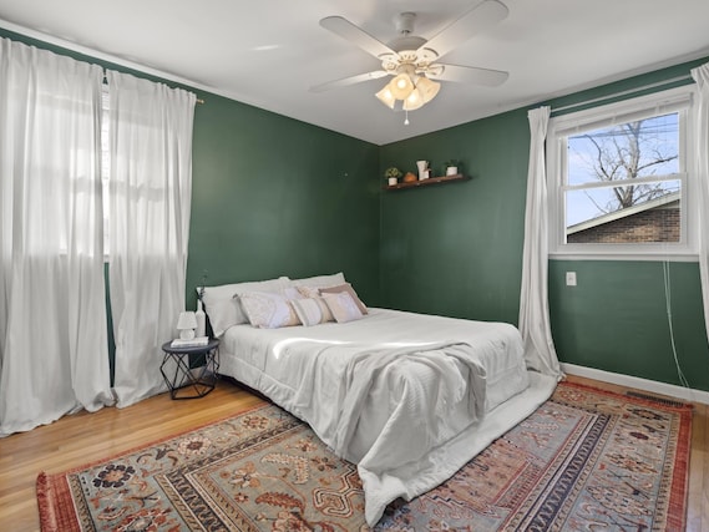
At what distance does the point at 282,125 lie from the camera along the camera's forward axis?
3973 mm

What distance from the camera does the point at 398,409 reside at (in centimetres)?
185

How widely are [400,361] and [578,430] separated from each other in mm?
1328

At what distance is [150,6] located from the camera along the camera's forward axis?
2250 mm

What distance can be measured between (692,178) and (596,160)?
2.32ft

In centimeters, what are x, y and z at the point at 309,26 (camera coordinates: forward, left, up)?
(244, 29, 153)

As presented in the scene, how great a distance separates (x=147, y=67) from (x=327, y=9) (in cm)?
164

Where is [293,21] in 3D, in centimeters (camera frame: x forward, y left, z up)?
(239, 38, 153)

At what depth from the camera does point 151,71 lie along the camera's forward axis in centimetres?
305

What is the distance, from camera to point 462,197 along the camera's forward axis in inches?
166

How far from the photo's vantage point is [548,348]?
3.44 meters

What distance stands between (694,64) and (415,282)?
3.10 meters

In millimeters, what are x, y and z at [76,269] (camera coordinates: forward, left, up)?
(2635, 1911, -26)

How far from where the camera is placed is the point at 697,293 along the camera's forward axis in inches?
113

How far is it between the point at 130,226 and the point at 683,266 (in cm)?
424

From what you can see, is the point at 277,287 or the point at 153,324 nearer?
the point at 153,324

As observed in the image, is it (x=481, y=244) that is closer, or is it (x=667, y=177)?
(x=667, y=177)

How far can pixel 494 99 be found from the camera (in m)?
3.55

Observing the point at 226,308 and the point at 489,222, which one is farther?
the point at 489,222

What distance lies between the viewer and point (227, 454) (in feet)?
7.00

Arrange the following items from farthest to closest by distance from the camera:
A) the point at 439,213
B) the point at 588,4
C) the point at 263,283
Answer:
the point at 439,213, the point at 263,283, the point at 588,4

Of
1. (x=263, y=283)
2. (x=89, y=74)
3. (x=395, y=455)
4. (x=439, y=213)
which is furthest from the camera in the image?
(x=439, y=213)

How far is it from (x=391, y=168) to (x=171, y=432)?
3.62 meters
